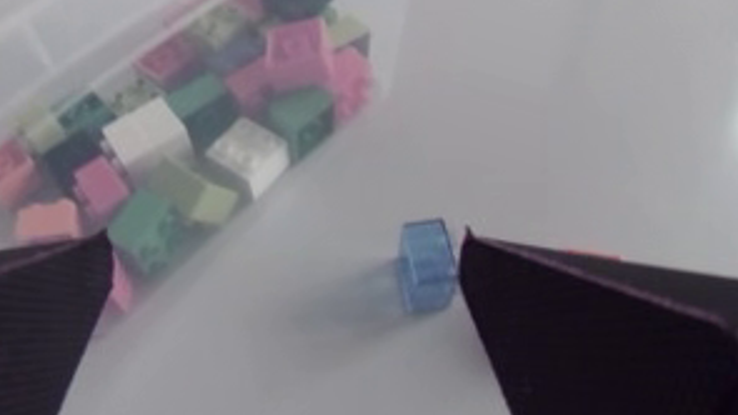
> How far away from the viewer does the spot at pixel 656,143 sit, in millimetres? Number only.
320
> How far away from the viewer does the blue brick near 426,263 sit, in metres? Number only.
0.245
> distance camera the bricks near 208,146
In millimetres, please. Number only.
224
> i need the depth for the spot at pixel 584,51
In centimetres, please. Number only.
36.4
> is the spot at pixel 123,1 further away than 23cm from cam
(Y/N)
N
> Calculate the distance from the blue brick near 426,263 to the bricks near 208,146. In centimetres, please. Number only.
10.5
